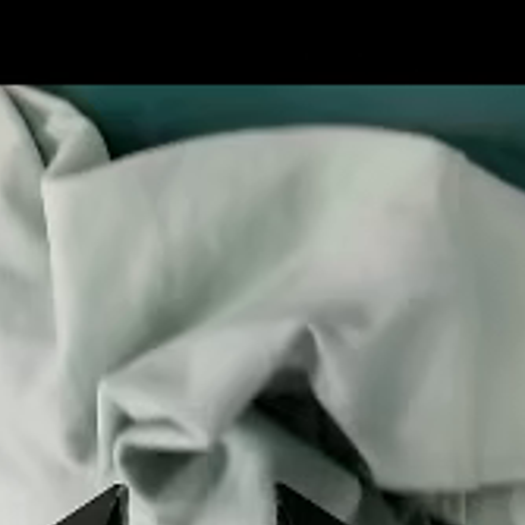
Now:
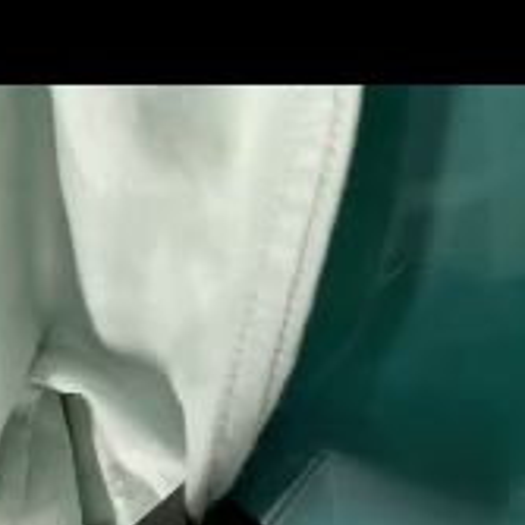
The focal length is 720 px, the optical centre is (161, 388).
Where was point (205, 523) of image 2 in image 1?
on the gripper
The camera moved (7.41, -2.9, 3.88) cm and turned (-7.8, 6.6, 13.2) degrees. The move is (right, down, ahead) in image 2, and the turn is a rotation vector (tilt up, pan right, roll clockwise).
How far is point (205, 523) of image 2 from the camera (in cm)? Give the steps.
In image 1: it moves with the camera, so can't triangulate
Depth ~ 14.4 cm
